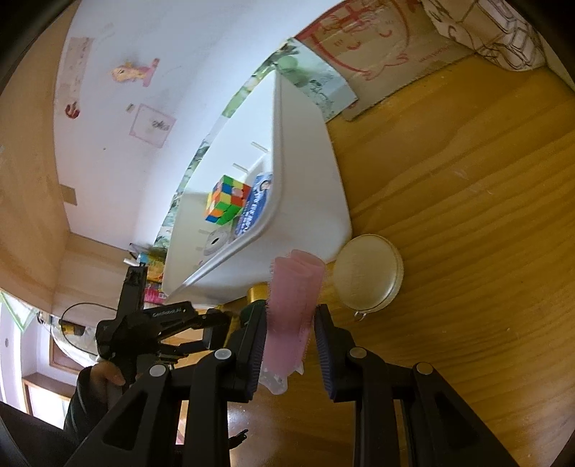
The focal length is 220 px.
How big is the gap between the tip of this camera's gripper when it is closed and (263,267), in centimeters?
5.0

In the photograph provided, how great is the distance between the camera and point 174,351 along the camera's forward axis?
0.212m

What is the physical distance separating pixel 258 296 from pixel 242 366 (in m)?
0.126

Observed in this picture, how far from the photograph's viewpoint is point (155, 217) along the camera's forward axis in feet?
1.578

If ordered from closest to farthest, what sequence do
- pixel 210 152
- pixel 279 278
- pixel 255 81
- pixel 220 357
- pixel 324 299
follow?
pixel 220 357 < pixel 279 278 < pixel 324 299 < pixel 255 81 < pixel 210 152

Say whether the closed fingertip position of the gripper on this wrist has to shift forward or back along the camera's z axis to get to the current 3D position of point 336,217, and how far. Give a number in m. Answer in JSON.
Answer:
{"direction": "forward", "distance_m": 0.024}

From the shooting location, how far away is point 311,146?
16.6cm

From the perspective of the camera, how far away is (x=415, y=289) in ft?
0.401

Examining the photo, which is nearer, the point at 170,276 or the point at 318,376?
the point at 318,376

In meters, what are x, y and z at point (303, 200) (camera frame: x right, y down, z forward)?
(0.007, -0.031, 0.127)

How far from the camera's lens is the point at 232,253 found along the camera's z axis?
137 mm

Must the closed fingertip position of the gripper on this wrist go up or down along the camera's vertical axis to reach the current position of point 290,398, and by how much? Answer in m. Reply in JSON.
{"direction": "down", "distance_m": 0.095}

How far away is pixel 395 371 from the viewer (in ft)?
0.220

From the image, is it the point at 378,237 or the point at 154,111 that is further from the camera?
the point at 154,111

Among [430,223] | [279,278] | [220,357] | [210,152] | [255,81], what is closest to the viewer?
[220,357]

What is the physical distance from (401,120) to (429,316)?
164 millimetres

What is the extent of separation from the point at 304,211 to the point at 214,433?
0.115 meters

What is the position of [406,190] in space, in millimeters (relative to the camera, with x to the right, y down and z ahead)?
(84, -46, 142)

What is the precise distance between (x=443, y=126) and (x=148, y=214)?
1.932 feet

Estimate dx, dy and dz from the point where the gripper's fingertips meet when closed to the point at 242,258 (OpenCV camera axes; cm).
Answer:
(-3.3, -3.3, 1.7)

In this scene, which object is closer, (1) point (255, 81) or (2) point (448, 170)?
(2) point (448, 170)

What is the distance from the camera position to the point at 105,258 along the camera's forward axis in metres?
0.565

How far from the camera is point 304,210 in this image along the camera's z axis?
12.8cm

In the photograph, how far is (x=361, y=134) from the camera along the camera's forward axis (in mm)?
191

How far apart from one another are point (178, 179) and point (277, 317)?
1.274ft

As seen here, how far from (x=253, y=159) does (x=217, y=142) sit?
2.64 inches

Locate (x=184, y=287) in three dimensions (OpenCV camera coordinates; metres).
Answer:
(-0.107, 0.034, 0.204)
